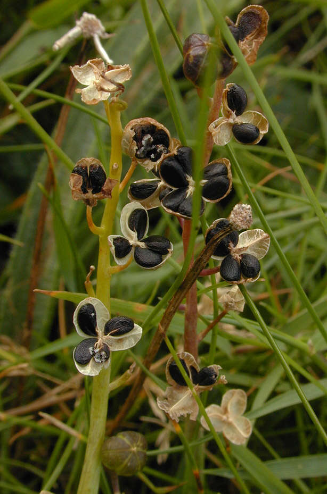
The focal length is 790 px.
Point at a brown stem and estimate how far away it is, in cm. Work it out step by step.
Location: (168, 320)
Edges: (108, 433), (228, 226)
Span in the image = √((228 - 108)² + (433 - 226)²) = 239 px
Actual span ≈ 2.8 cm
Distance = focal length × actual span / span in the image = 790 × 2.8 / 239 = 9.3 cm
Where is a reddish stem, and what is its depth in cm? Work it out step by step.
Location: (190, 301)
Edges: (187, 219), (195, 359)
Span in the image = √((195 - 187)² + (359 - 219)²) = 140 px
Actual span ≈ 1.7 cm
Distance = focal length × actual span / span in the image = 790 × 1.7 / 140 = 9.6 cm
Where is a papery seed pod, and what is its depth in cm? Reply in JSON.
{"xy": [146, 142], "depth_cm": 8.5}
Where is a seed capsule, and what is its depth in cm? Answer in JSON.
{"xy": [125, 453], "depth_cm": 9.1}
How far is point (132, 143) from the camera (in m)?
0.09
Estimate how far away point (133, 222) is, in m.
0.09
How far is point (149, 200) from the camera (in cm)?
8.7
